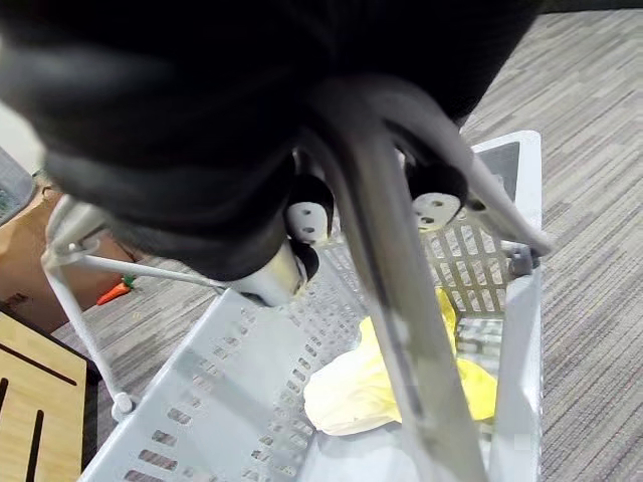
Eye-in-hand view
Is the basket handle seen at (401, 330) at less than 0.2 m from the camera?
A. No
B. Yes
B

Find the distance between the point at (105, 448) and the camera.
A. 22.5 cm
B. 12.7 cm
A

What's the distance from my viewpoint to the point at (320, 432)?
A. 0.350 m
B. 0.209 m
A

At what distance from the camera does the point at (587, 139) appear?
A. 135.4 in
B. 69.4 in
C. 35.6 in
C

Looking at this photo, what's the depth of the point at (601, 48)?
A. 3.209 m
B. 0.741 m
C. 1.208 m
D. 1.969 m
C

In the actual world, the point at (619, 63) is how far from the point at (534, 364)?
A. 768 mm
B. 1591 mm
B

